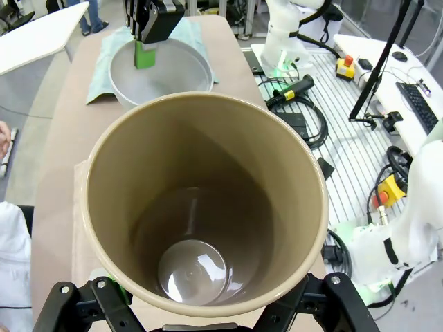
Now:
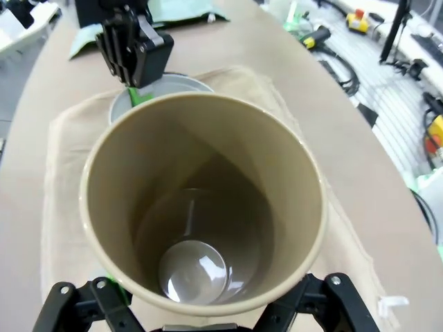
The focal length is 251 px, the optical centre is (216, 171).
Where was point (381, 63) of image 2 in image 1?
[349, 120]
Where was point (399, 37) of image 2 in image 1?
[370, 98]
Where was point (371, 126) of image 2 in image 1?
[325, 178]
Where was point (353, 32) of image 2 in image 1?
[339, 78]
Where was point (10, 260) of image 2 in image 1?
[47, 262]
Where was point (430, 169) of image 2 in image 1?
[368, 222]
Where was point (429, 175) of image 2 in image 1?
[365, 227]
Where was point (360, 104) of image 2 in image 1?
[320, 157]
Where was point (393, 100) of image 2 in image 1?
[356, 153]
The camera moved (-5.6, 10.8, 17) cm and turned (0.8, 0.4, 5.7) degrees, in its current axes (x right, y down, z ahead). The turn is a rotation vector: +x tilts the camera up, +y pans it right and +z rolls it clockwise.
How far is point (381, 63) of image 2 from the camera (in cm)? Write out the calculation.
Match in image 1: (349, 120)
Lens distortion: too large to triangulate
Depth by eye ≈ 54.6 cm
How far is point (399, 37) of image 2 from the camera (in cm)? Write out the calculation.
Match in image 1: (370, 98)
Lens distortion: too large to triangulate
Depth by eye ≈ 48.0 cm
